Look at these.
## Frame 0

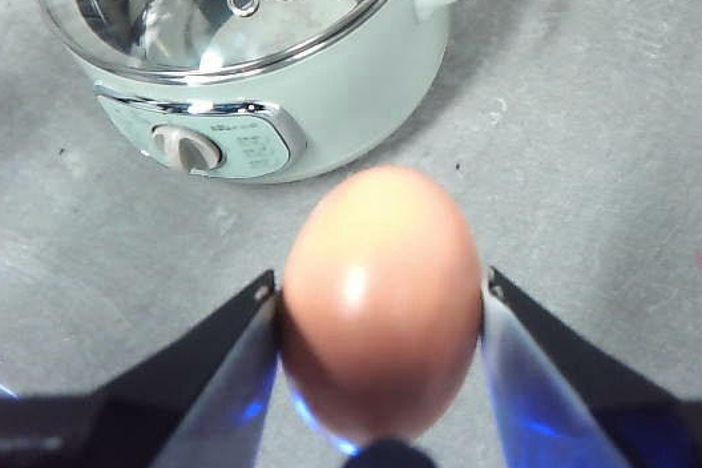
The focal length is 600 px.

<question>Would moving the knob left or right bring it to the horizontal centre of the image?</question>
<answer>Right.</answer>
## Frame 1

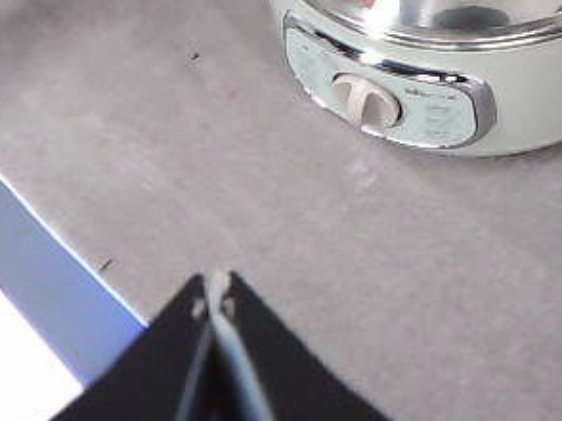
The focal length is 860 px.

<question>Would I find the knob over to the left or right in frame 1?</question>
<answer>Right.</answer>
